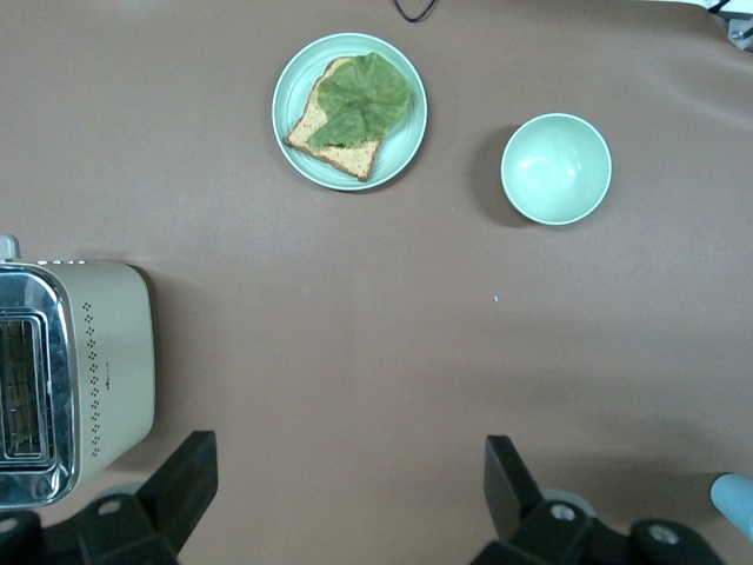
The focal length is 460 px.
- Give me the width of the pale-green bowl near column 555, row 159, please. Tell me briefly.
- 13.4 centimetres
